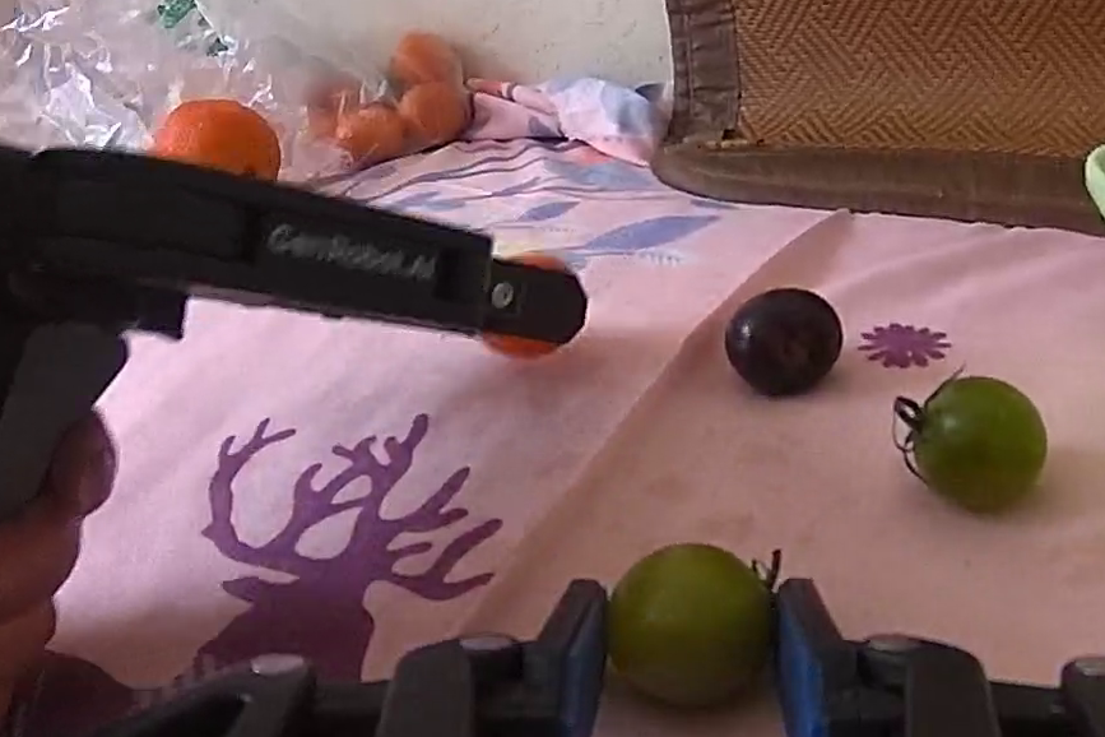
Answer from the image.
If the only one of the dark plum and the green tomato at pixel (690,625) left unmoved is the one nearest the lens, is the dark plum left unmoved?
no

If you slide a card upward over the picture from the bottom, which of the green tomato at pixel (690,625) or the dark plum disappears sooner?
the green tomato

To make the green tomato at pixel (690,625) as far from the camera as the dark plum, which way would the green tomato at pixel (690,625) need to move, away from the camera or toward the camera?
away from the camera

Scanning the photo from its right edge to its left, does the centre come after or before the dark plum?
after

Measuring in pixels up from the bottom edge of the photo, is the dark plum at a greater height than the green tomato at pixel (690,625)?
yes

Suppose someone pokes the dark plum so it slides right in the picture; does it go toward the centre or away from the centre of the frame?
away from the centre

